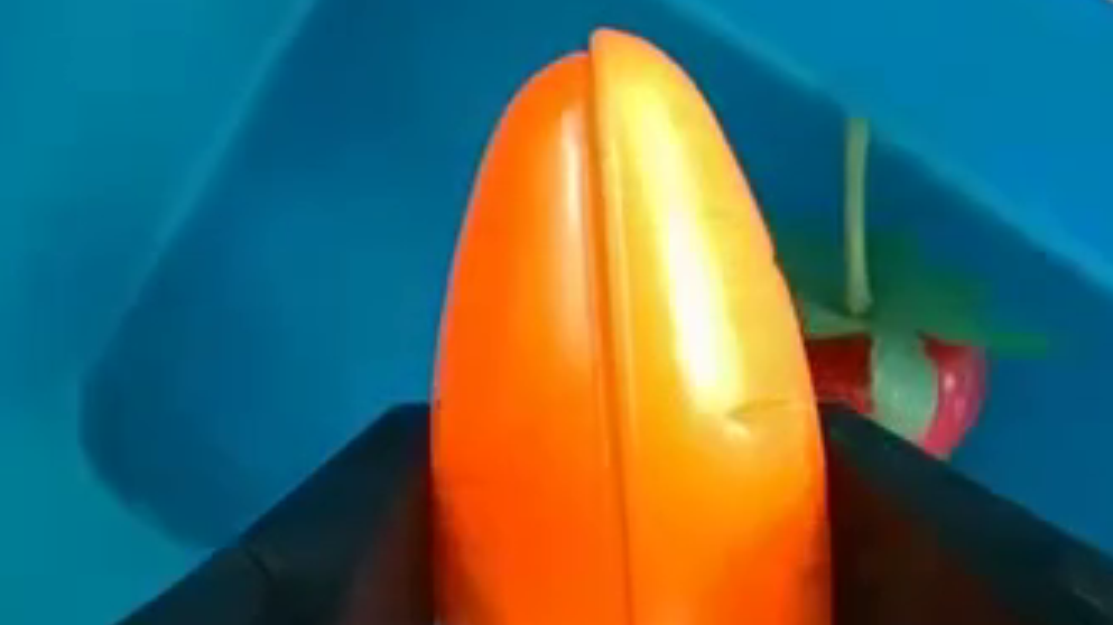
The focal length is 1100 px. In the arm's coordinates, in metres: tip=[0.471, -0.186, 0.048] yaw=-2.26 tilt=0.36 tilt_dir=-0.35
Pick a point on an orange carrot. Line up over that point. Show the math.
Orange carrot: at (630, 451)
Spot straight below the gripper: (634, 452)
Gap right in the picture ~ 0.001 m
Gap up in the picture ~ 0.006 m
Picture right, in the arm's axes = (cos(yaw), sin(yaw)) = (cos(-2.26), sin(-2.26)) = (-0.636, -0.772)
Picture up, in the arm's axes = (-sin(yaw), cos(yaw)) = (0.772, -0.636)
Move = gap right * picture right + gap up * picture up = 0.001 * (-0.636, -0.772) + 0.006 * (0.772, -0.636) = (0.004, -0.005) m
New position = tip + move = (0.471, -0.186) + (0.004, -0.005) = (0.475, -0.191) m
Distance to move = sqrt(0.004**2 + (-0.005)**2) = 0.006 m
Lined up to begin with (within 0.02 m)? 0.006 < 0.02, so yes
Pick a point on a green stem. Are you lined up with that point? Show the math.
Green stem: at (899, 374)
Spot straight below the gripper: (634, 452)
Gap right in the picture ~ 0.032 m
Gap up in the picture ~ 0.005 m
Picture right, in the arm's axes = (cos(yaw), sin(yaw)) = (cos(-2.26), sin(-2.26)) = (-0.636, -0.772)
Picture up, in the arm's axes = (-sin(yaw), cos(yaw)) = (0.772, -0.636)
Move = gap right * picture right + gap up * picture up = 0.032 * (-0.636, -0.772) + 0.005 * (0.772, -0.636) = (-0.016, -0.028) m
New position = tip + move = (0.471, -0.186) + (-0.016, -0.028) = (0.455, -0.214) m
Distance to move = sqrt((-0.016)**2 + (-0.028)**2) = 0.032 m
Lined up (within 0.02 m)? 0.032 >= 0.02, so no
